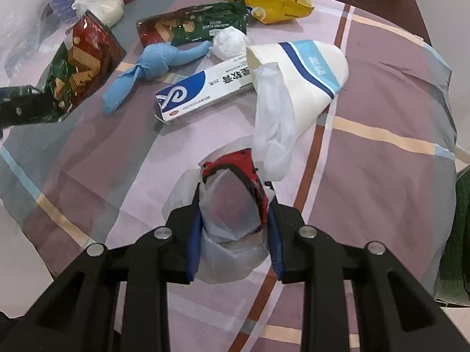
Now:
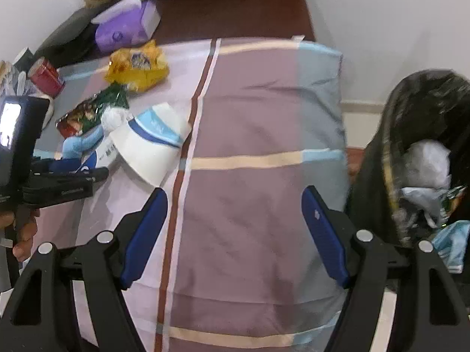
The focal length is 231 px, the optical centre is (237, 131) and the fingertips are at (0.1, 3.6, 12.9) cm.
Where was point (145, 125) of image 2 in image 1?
[303, 59]
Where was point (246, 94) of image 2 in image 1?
[388, 70]
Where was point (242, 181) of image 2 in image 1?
[386, 157]
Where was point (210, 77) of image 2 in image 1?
[346, 38]
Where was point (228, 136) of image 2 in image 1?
[372, 105]
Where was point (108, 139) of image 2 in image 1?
[232, 62]
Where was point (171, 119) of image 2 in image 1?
[337, 63]
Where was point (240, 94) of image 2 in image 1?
[379, 67]
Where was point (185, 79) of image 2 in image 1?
[318, 29]
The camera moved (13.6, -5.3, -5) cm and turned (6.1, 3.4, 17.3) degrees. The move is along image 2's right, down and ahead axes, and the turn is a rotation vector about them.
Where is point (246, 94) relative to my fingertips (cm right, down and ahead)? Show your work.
Same point in image 1: (388, 70)
Lens distortion: too large to triangulate
Depth ≈ 31.5 cm
Right of the camera = (x - centre x) * depth / focal length = (246 - 237) * 31.5 / 231 = 1.2 cm
Down from the camera = (y - centre y) * depth / focal length = (94 - 131) * 31.5 / 231 = -5.0 cm
From the fingertips = (right, down, depth) - fingertips = (1.2, -5.0, 31.5) - (0.1, 3.6, 12.9) = (1.1, -8.6, 18.6) cm
Between the fingers? no
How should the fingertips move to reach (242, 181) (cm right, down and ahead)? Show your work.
Same point in image 1: (386, 157)
Lens distortion: too large to triangulate
Depth ≈ 25.1 cm
Right of the camera ≈ 0.6 cm
Down from the camera ≈ 5.6 cm
From the fingertips = (right, down, depth) - fingertips = (0.6, 5.6, 25.1) - (0.1, 3.6, 12.9) = (0.5, 2.0, 12.2) cm
Between the fingers? no
